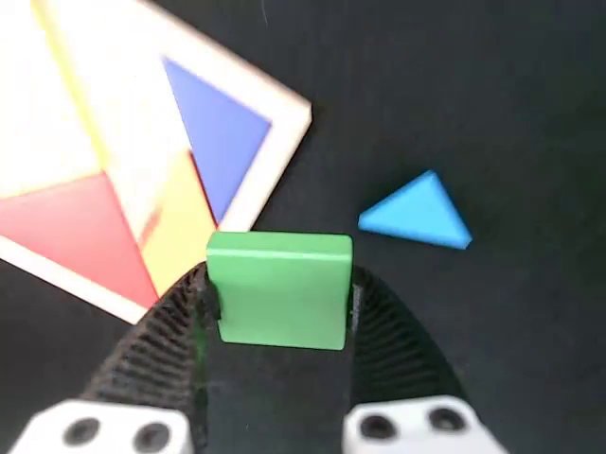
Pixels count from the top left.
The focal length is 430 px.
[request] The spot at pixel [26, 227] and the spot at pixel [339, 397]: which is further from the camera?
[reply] The spot at pixel [339, 397]
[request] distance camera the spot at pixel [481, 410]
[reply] About 21.6 cm
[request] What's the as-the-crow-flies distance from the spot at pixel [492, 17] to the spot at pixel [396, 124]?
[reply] About 4.7 cm
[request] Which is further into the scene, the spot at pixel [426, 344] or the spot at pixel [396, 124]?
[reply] The spot at pixel [396, 124]
